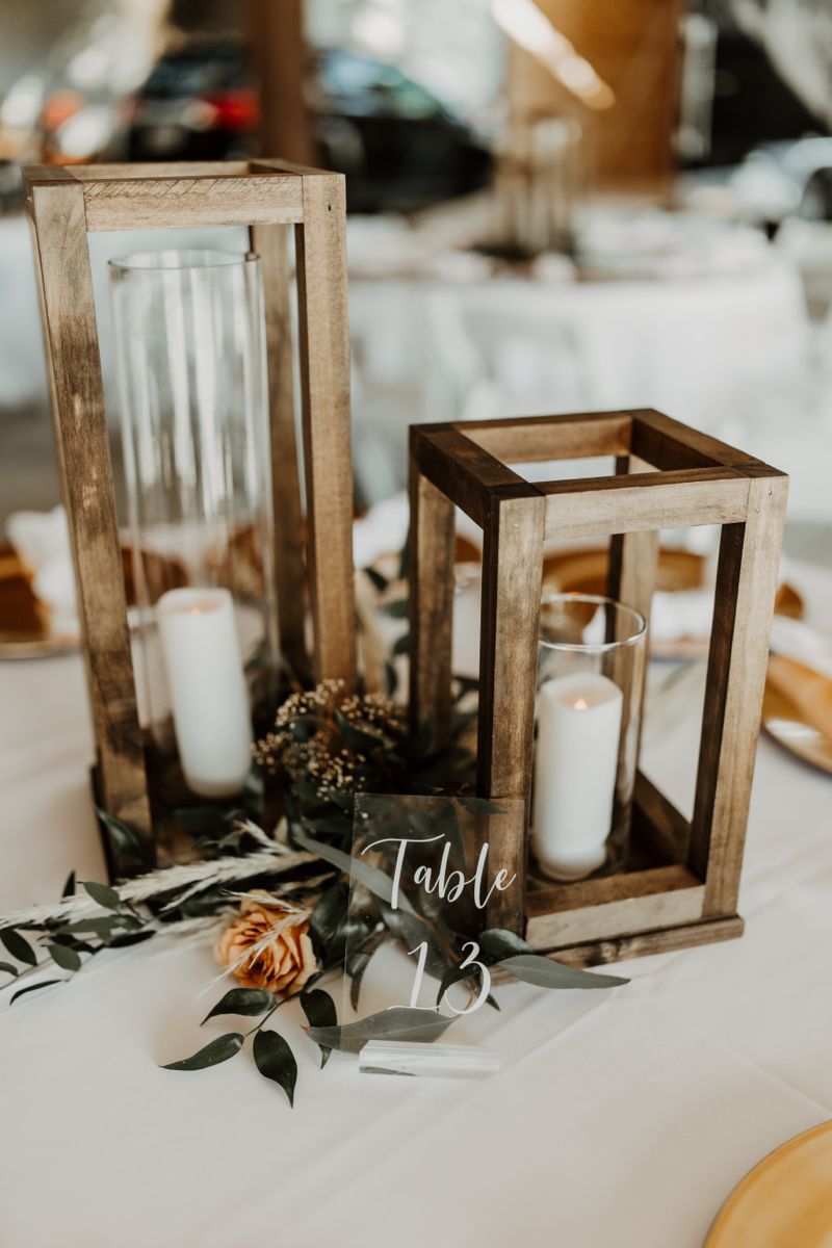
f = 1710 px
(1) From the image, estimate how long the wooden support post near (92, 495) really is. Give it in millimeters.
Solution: Approx. 432 mm.
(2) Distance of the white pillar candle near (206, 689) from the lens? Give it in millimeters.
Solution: Approx. 1226 mm.
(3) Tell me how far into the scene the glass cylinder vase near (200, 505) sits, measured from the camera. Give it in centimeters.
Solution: Approx. 120.6 cm.
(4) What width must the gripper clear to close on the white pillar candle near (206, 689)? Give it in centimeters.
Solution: Approx. 5.3 cm.
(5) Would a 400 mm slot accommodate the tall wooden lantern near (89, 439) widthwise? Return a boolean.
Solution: True
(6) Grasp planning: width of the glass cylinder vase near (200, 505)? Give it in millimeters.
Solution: Approx. 98 mm.
